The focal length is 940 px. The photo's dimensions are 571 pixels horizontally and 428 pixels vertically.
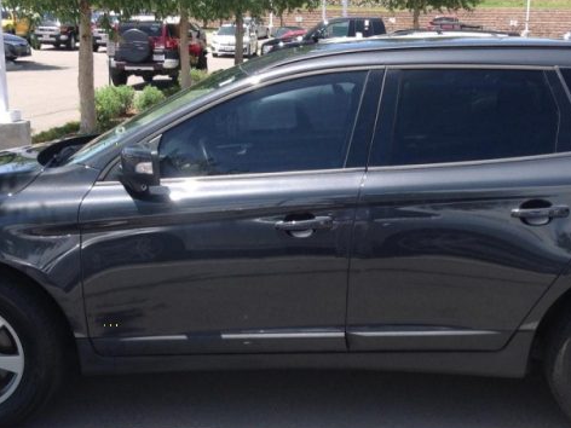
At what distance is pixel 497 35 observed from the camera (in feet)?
16.7

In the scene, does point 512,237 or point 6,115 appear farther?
point 6,115

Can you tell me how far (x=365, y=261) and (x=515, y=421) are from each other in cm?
121

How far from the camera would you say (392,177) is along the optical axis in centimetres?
423

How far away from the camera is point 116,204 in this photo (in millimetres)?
4281

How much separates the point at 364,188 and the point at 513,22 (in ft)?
155

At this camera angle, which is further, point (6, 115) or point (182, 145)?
point (6, 115)

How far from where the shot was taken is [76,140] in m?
5.53

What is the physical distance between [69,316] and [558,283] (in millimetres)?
2226

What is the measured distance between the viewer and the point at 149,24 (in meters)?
27.2

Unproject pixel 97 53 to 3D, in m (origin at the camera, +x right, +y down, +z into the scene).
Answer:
(-8.02, -6.83, 41.18)

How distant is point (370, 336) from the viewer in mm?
4276

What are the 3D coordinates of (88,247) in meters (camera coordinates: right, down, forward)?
(-0.88, 0.15, 4.28)

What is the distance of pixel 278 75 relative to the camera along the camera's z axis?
4399 millimetres

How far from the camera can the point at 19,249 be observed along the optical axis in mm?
4286

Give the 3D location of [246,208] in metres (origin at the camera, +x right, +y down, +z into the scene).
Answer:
(-0.17, -0.02, 4.21)

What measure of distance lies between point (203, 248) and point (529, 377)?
2116mm

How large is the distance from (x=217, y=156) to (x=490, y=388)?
6.52 ft

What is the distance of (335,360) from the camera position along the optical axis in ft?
14.3

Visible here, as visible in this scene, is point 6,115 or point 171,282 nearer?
point 171,282

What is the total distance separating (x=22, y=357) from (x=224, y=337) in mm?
937
